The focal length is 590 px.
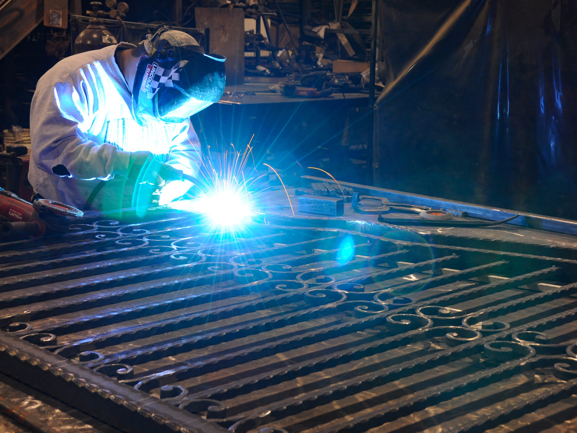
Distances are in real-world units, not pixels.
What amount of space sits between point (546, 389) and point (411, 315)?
47cm

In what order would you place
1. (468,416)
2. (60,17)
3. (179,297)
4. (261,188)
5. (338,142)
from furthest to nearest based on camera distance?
(338,142) > (60,17) > (261,188) > (179,297) > (468,416)

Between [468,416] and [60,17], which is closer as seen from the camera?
[468,416]

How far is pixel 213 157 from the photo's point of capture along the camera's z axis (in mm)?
5898

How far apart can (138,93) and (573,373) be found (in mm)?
2514

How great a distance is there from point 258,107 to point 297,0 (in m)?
9.34

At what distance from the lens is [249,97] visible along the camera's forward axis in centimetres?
767

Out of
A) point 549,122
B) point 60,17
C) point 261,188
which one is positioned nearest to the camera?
point 261,188

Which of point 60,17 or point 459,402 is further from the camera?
point 60,17

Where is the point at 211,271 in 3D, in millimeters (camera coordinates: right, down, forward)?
(-265, 190, 2038)

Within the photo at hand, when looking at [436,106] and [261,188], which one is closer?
[261,188]

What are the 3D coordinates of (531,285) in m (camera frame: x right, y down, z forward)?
(0.85, 0.24, 2.06)

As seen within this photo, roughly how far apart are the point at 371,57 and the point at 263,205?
4.15 m

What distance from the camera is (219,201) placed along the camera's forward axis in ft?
10.3

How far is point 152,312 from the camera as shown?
1.68 meters

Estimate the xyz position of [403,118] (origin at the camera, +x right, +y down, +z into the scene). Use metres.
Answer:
(1.17, -1.00, 5.99)

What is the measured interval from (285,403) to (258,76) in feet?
34.3

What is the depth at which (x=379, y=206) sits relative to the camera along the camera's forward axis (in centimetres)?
309

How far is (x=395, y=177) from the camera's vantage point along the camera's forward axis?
6121 mm

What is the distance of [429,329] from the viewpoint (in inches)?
60.8

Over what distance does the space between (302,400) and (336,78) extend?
914 centimetres

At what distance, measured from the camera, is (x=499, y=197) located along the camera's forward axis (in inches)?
217

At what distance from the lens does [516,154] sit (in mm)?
5398
